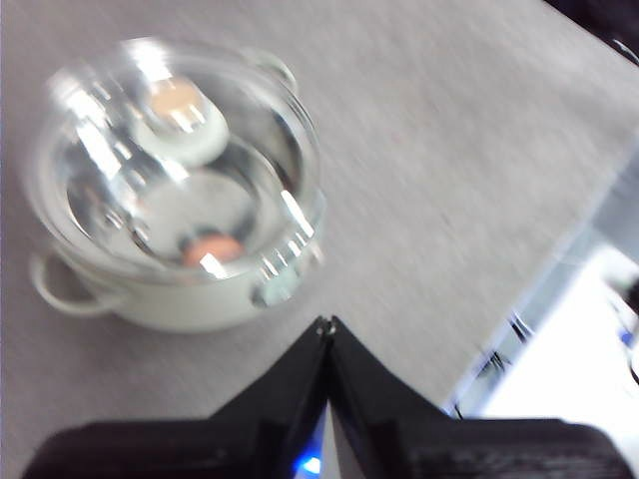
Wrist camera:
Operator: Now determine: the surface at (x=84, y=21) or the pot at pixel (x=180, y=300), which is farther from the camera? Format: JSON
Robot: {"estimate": "surface at (x=84, y=21)"}
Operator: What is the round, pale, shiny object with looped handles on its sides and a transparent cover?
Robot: It is a cooking pot with a clear lid.
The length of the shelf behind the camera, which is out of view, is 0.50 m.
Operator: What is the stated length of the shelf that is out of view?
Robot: 0.50 m
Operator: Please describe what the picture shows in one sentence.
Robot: The picture shows a shiny, pale pot with a clear lid resting on a grey surface, with the dark fingers of a gripper visible at the bottom edge.
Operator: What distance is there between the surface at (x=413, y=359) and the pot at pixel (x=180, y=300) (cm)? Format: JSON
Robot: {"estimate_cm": 25.5}
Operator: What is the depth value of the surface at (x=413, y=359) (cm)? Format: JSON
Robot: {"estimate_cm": 48.5}
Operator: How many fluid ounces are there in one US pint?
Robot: There are 16 US fluid ounces in one US pint.
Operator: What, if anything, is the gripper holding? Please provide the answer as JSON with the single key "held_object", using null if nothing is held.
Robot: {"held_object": null}
